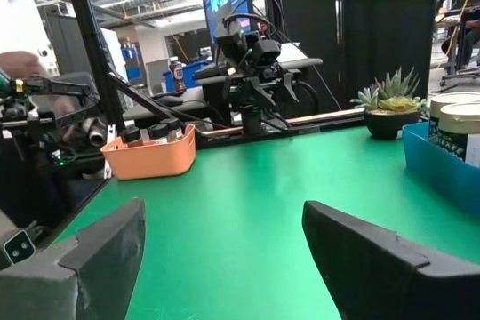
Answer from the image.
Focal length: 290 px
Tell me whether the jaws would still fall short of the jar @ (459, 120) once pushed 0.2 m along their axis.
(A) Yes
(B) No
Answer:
A
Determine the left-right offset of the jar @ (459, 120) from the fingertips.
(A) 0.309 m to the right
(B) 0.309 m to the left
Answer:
A
